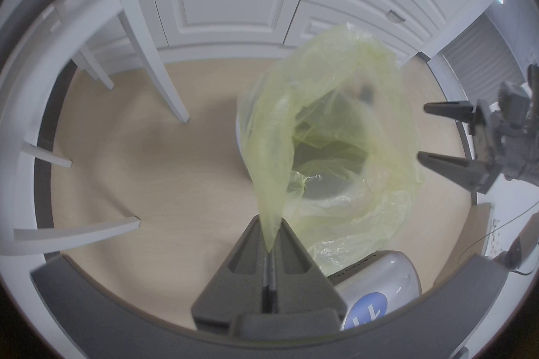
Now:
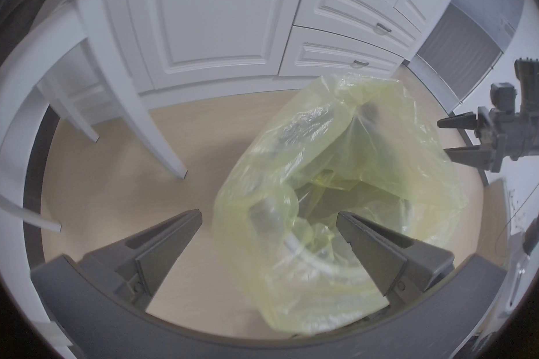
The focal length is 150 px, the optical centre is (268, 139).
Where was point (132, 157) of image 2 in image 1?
[144, 103]
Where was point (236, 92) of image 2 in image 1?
[243, 55]
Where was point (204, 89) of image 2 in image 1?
[213, 49]
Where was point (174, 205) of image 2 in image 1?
[175, 144]
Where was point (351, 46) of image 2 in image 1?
[360, 27]
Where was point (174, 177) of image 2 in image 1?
[178, 122]
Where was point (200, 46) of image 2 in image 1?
[212, 10]
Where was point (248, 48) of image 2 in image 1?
[256, 16]
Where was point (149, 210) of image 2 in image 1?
[154, 147]
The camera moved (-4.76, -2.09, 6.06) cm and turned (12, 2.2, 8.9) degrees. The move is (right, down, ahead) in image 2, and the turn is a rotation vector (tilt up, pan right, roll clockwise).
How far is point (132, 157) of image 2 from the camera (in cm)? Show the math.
Same point in image 1: (144, 103)
Lens distortion: too large to triangulate
Estimated depth ≈ 33.6 cm
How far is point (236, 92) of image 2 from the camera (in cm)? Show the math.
Same point in image 1: (243, 55)
Lens distortion: too large to triangulate
Estimated depth ≈ 52.4 cm
